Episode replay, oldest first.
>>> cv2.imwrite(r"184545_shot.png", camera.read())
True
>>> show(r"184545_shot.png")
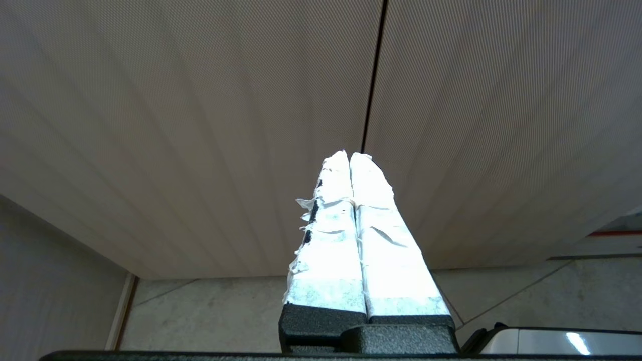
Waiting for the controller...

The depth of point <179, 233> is 49 centimeters.
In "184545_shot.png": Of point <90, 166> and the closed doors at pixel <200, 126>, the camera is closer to the closed doors at pixel <200, 126>.
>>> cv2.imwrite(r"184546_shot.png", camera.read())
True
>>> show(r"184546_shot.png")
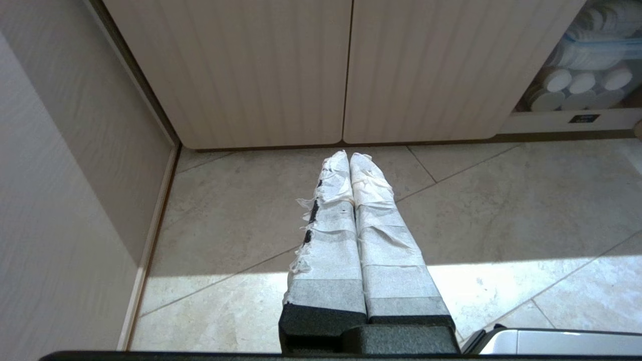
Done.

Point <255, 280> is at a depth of 74 centimeters.
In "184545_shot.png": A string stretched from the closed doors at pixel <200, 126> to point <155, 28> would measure 9 centimeters.
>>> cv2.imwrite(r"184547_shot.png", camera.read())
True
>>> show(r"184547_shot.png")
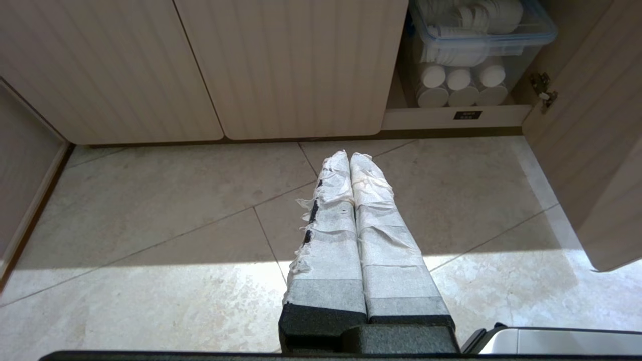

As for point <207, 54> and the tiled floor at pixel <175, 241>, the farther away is the tiled floor at pixel <175, 241>.
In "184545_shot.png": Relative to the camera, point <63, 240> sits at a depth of 54 centimeters.
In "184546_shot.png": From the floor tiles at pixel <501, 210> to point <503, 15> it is 47 centimeters.
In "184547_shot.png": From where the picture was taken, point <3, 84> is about 74 centimeters away.
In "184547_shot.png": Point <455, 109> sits 87 centimeters from the camera.
